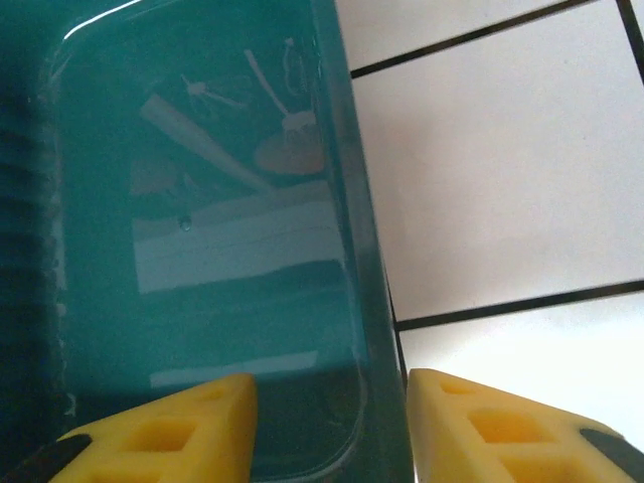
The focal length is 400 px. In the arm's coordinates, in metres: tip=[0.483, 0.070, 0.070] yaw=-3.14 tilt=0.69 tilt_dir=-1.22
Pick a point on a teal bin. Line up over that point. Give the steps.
Teal bin: pixel (188, 244)
Going straight down, the gripper lands at: (367, 366)
Error right in the picture ≈ -0.074 m
Error up in the picture ≈ 0.048 m
Picture right, in the arm's axes = (cos(yaw), sin(yaw)) = (cos(-3.14), sin(-3.14)) = (-1.000, -0.002)
Picture up, in the arm's axes = (-sin(yaw), cos(yaw)) = (0.002, -1.000)
Move = error right · picture right + error up · picture up = -0.074 · (-1.000, -0.002) + 0.048 · (0.002, -1.000) = (0.074, -0.048) m
Target = tip + move = (0.483, 0.070) + (0.074, -0.048) = (0.557, 0.022) m
Length of the move = √(0.074² + (-0.048)²) = 0.088 m
Lined up already (within 0.02 m)? 0.088 ≥ 0.02, so no
